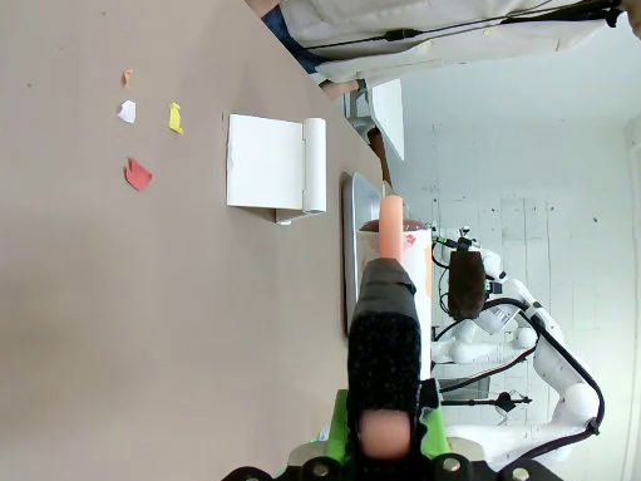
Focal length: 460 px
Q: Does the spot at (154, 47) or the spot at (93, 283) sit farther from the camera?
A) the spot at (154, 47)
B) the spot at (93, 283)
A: A)
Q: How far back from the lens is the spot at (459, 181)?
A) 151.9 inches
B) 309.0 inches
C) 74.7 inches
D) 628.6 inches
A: A)
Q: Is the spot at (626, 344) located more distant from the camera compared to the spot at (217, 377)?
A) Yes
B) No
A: A)
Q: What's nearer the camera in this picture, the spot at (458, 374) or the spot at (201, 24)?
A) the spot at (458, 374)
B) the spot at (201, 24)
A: B)
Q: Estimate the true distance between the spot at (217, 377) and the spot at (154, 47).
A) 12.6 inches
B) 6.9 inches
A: A)
